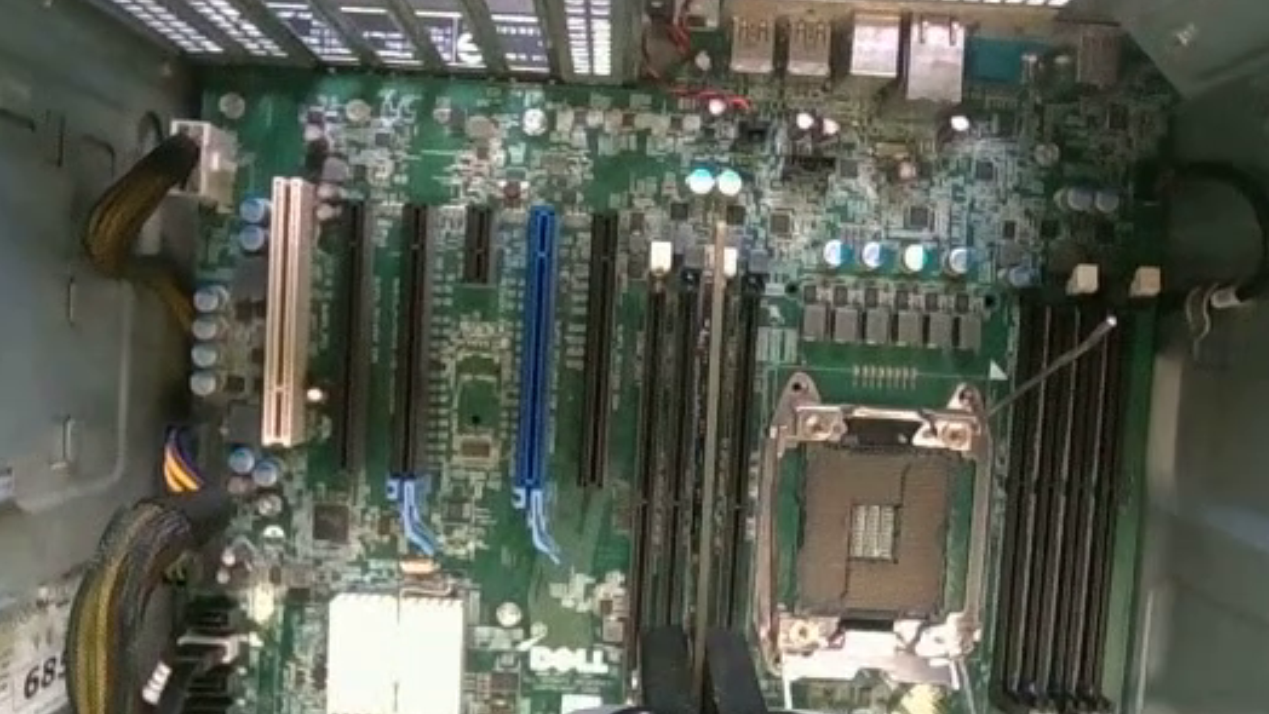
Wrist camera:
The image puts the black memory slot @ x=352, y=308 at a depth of 30.6 centimetres.
